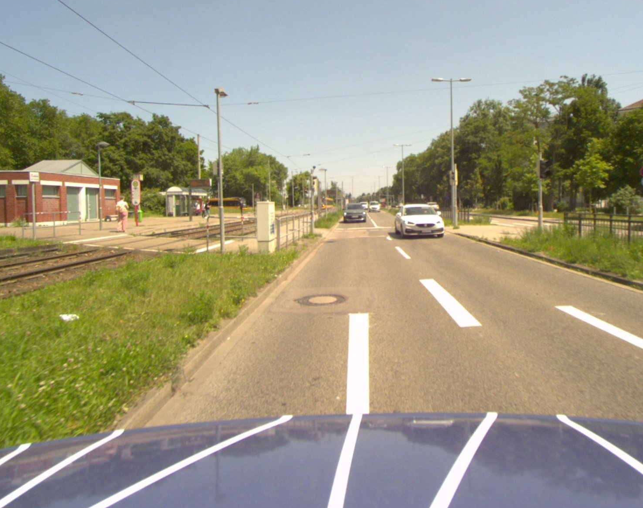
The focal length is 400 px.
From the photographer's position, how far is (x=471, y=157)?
66.4m

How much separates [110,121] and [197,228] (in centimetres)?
5034

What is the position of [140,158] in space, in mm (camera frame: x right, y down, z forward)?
(-27042, -14703, 62297)

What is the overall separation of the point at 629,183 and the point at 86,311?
131 feet

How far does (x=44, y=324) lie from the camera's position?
4.79 m

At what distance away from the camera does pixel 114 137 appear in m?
60.3

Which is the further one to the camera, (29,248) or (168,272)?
(29,248)

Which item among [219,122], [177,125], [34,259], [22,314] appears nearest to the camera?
[22,314]

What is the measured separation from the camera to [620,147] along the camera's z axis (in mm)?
35985

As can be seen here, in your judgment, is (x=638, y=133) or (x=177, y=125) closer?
(x=638, y=133)

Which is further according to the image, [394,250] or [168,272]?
[394,250]

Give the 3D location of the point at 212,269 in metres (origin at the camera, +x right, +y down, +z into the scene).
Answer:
(-2.11, 0.28, 8.29)

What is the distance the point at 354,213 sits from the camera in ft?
101

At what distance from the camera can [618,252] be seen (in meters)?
8.05

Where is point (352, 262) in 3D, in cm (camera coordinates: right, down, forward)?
(84, 18, 1018)

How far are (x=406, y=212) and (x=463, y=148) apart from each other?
55.1 m

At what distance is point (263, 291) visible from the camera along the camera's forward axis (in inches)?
284

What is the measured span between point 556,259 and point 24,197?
92.8 ft

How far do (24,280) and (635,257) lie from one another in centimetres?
1266

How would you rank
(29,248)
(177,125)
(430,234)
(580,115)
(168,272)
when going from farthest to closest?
(177,125) > (580,115) > (430,234) > (29,248) > (168,272)

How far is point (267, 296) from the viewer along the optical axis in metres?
7.03

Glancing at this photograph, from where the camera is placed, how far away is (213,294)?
21.2 ft

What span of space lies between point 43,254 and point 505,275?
13713 millimetres
